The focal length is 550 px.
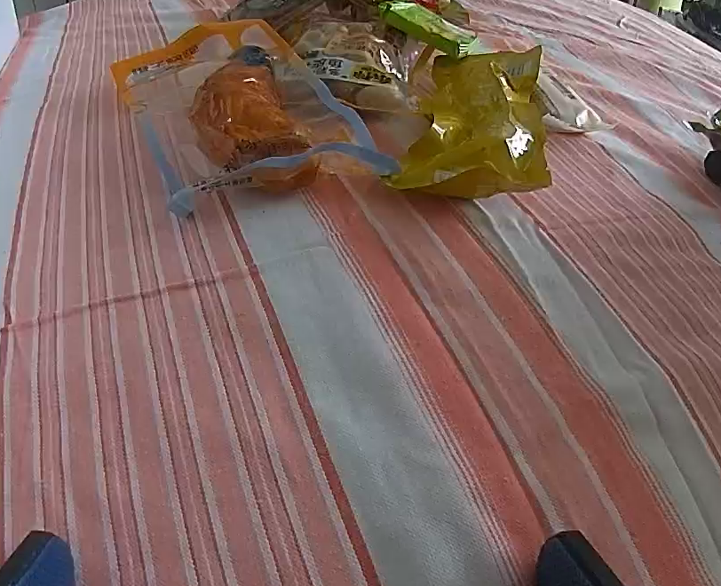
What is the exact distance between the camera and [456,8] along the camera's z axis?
343 mm

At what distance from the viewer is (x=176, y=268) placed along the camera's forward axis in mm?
169

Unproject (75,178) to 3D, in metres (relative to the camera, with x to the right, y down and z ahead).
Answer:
(-0.119, -0.053, 0.209)

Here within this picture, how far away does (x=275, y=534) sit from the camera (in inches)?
4.27

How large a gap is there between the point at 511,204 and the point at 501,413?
0.102 meters

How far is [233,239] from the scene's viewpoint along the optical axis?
18.0 cm

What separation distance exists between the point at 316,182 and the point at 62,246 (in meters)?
0.098

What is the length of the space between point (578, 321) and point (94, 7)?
53.0 cm

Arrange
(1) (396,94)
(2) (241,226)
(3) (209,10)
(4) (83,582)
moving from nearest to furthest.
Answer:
(4) (83,582) < (2) (241,226) < (1) (396,94) < (3) (209,10)

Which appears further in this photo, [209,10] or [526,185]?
[209,10]

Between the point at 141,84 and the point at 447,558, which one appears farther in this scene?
the point at 141,84

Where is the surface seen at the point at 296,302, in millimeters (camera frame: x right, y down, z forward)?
(-19, 3, 160)

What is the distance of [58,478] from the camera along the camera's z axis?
112 millimetres

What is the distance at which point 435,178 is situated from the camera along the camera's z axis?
197 millimetres

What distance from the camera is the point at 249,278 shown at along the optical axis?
0.167 m

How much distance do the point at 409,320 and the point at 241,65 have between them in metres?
0.160

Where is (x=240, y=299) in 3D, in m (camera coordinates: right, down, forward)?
(-0.035, 0.002, 0.160)

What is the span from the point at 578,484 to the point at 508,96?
171 millimetres

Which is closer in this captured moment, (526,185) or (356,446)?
(356,446)

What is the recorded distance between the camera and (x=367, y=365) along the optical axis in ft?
0.476

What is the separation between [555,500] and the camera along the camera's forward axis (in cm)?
11.9

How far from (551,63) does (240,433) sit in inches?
14.18

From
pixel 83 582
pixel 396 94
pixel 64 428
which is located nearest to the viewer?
pixel 83 582
